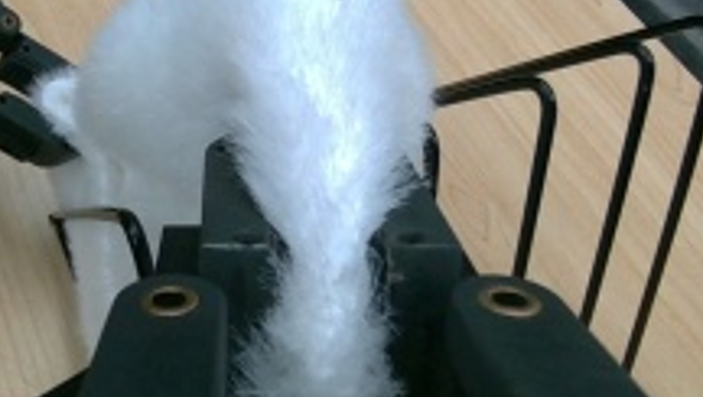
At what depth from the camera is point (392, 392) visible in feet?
0.28

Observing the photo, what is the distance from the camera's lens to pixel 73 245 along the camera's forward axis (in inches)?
10.45

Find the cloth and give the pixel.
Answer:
(268, 27)

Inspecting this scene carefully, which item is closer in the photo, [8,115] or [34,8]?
[8,115]

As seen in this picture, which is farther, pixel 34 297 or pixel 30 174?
pixel 30 174

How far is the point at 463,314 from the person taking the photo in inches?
2.87

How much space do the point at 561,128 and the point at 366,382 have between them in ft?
1.12

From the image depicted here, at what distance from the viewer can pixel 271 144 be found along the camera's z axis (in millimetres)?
94

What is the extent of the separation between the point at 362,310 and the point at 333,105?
2.9 centimetres

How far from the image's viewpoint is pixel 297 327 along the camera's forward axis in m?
0.08

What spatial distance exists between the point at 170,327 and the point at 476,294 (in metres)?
0.03

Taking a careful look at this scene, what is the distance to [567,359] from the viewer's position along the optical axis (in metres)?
0.07

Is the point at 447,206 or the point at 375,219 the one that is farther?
the point at 447,206

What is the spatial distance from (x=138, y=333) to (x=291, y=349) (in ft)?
0.07

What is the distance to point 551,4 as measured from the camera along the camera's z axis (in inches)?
17.62

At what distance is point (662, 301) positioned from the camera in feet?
1.20

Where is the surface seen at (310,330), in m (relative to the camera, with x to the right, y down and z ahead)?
(-0.005, 0.015, 0.082)

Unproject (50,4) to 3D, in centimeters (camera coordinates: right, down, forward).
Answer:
(-16.1, -10.3, 35.3)
